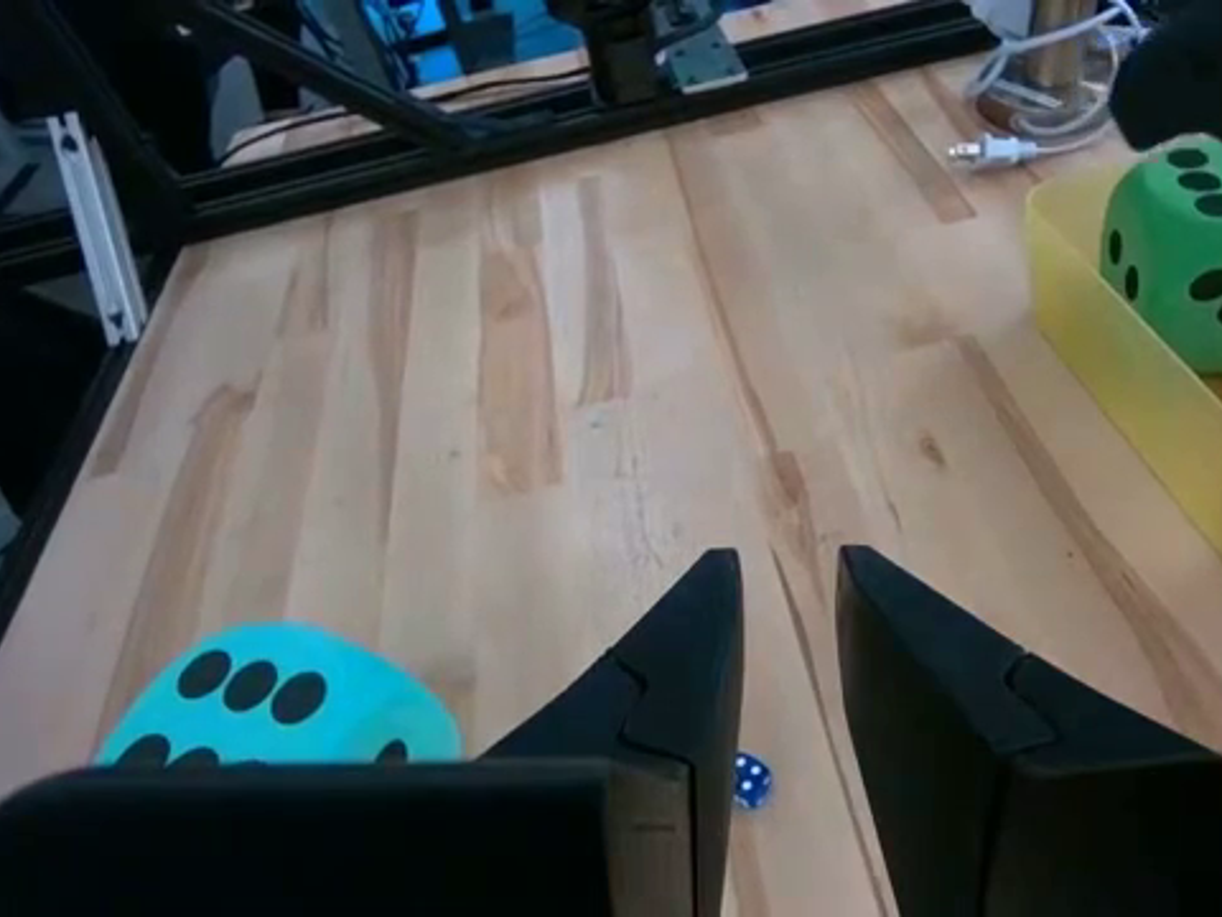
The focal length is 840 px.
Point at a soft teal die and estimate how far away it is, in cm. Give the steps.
Location: (276, 696)
Edge pixels: (140, 696), (428, 692)
Size in pixels = √((428 − 140)² + (696 − 692)²) = 288 px
Physical size ≈ 8.7 cm
Depth = focal length × physical size ÷ size in pixels = 840 × 8.7 ÷ 288 = 25.4 cm
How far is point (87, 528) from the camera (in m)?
0.427
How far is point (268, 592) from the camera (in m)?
0.383
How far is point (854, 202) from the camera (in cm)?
52.5
